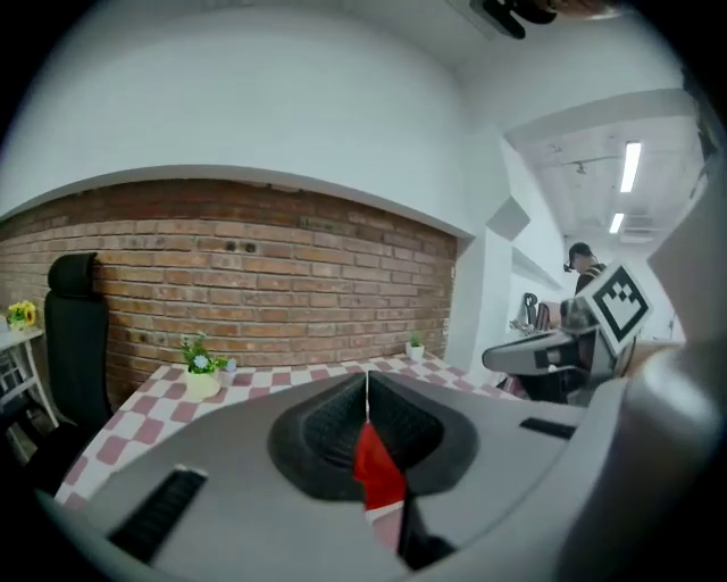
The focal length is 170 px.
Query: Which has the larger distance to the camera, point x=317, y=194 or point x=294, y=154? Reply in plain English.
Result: My answer is point x=317, y=194.
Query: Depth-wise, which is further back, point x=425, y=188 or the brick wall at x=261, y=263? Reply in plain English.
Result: Point x=425, y=188 is deeper.
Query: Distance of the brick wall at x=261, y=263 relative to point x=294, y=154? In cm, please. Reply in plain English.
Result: Estimated: 38.1 cm.
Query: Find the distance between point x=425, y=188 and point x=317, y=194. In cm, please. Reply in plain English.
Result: approx 46.2 cm
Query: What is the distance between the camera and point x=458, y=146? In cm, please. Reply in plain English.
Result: It's about 77.0 cm away.
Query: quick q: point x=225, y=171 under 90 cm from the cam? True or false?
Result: true
